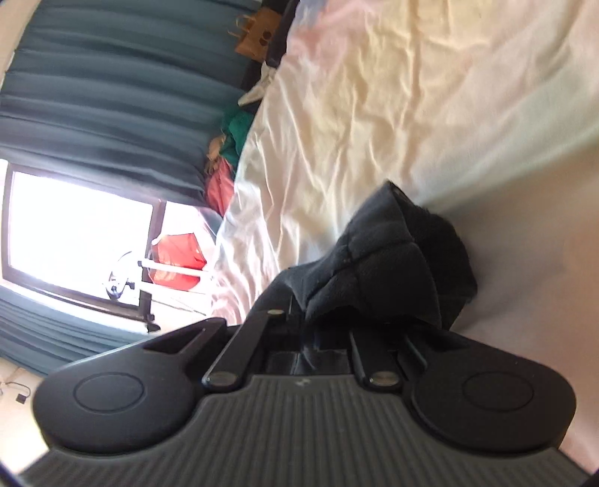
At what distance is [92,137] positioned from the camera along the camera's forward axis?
1177mm

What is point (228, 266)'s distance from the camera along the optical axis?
1.752 ft

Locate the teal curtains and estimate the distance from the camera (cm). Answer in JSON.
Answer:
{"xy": [112, 94], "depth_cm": 116.7}

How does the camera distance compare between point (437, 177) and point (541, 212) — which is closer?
point (541, 212)

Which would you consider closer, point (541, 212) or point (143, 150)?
point (541, 212)

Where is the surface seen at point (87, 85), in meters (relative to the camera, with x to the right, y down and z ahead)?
(-1.279, -0.878, 1.074)

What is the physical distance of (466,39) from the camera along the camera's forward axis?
15.9 cm

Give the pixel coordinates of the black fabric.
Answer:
(389, 270)

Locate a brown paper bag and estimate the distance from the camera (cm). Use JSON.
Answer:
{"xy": [255, 38], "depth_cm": 118.4}

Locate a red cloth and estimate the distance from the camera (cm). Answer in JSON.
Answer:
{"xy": [176, 262], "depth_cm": 131.4}

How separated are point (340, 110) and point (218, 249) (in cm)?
42.0

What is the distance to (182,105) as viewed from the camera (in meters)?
1.36

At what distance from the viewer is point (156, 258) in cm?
128.4

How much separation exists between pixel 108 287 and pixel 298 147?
109.2 centimetres

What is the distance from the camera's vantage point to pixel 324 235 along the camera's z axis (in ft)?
0.90

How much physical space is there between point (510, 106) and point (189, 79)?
5.344ft

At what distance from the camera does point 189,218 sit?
1.46 metres

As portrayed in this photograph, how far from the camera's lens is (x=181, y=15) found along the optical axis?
117.6cm

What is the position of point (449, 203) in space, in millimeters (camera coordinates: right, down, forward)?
(91, -20, 159)

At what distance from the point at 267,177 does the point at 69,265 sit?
197.3 cm

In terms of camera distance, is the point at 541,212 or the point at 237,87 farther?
the point at 237,87
